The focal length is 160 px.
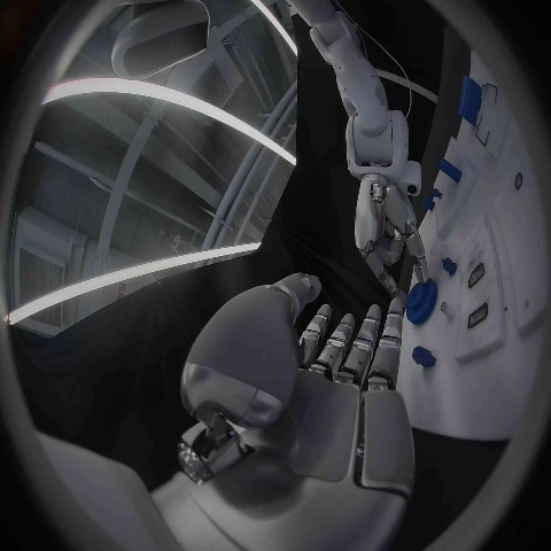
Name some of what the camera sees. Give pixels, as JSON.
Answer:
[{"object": "gear", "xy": [421, 301]}]

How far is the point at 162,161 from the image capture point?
4.718 ft

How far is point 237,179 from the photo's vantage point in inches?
89.87
